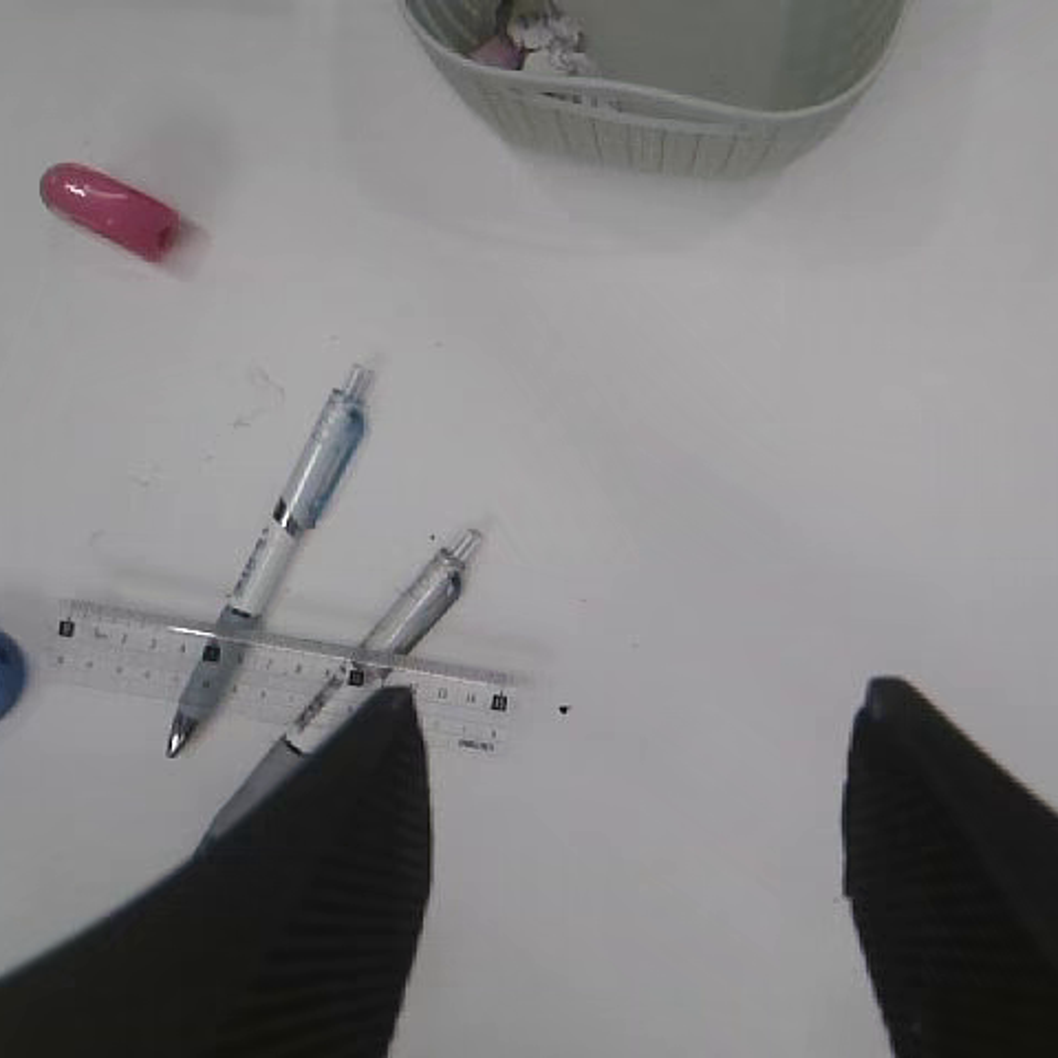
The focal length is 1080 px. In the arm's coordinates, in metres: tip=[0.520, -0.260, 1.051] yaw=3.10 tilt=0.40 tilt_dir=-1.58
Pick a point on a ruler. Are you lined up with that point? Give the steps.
Ruler: at (102, 649)
Going straight down, the gripper lands at: (626, 538)
Offset right in the picture ≈ -0.181 m
Offset up in the picture ≈ -0.038 m
Picture right, in the arm's axes = (cos(yaw), sin(yaw)) = (cos(3.10), sin(3.10)) = (-0.999, 0.042)
Picture up, in the arm's axes = (-sin(yaw), cos(yaw)) = (-0.042, -0.999)
Move = offset right · picture right + offset up · picture up = -0.181 · (-0.999, 0.042) + (-0.038) · (-0.042, -0.999) = (0.182, 0.030) m
Goal = tip + move = (0.520, -0.260) + (0.182, 0.030) = (0.702, -0.230) m
Length of the move = √(0.182² + 0.030²) = 0.184 m
Lined up (within 0.02 m)? 0.184 ≥ 0.02, so no
